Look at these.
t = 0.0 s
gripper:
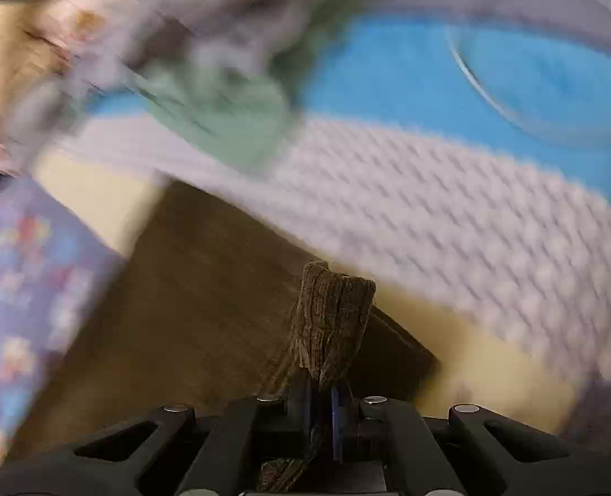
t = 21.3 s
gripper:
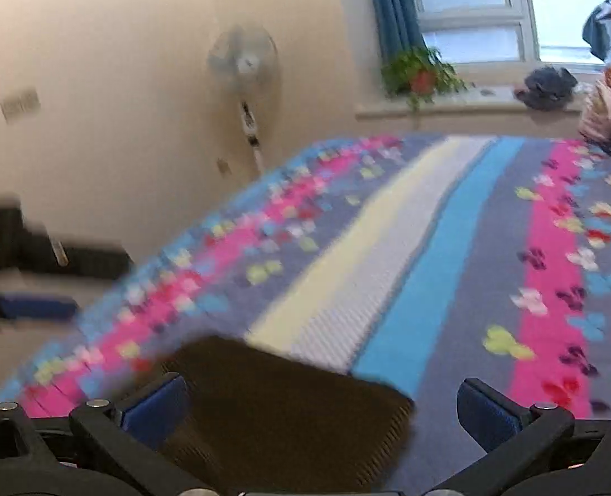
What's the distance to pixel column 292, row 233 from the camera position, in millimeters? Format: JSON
{"value_mm": 1019}
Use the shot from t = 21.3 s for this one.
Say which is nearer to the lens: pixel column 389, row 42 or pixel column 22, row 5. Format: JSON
{"value": "pixel column 22, row 5"}
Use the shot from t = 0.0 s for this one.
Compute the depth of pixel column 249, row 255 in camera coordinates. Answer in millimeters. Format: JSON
{"value_mm": 259}
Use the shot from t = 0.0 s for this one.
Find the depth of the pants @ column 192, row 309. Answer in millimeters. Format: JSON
{"value_mm": 260}
